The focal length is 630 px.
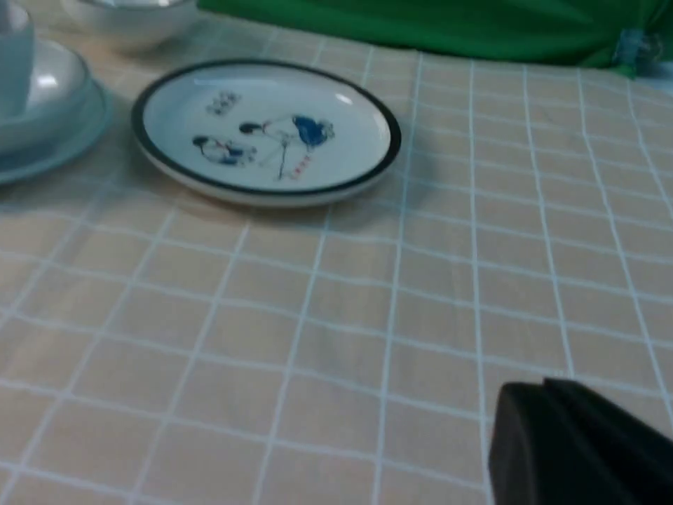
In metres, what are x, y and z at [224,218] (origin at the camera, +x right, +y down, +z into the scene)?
(-0.070, -0.021, 0.398)

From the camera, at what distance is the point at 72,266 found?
0.346 m

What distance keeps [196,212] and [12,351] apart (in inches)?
5.55

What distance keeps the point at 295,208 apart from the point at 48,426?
0.204 meters

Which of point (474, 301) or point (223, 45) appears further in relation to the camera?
point (223, 45)

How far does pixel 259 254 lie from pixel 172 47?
0.282 metres

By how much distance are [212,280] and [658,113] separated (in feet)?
1.508

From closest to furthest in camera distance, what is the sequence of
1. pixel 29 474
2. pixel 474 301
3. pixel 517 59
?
pixel 29 474 → pixel 474 301 → pixel 517 59

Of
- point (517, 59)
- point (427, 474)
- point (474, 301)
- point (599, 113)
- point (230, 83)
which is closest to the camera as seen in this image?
point (427, 474)

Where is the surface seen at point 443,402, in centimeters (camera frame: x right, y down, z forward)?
(5.2, 7.4, 31.3)

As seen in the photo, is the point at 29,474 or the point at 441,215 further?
the point at 441,215

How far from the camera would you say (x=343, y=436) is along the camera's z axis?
0.290 meters

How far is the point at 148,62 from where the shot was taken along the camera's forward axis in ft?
1.771

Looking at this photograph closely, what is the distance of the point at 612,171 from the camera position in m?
0.511

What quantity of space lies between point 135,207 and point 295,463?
0.200 meters

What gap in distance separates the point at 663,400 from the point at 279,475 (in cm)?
20.6

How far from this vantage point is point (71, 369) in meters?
0.295

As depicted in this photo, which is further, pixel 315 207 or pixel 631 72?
pixel 631 72

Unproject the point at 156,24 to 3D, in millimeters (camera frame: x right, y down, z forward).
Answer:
(-143, -181, 504)

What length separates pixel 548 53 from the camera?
0.628 meters

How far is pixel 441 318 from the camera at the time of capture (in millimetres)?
358

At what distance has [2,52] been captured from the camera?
0.358 meters

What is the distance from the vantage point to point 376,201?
43.6 centimetres
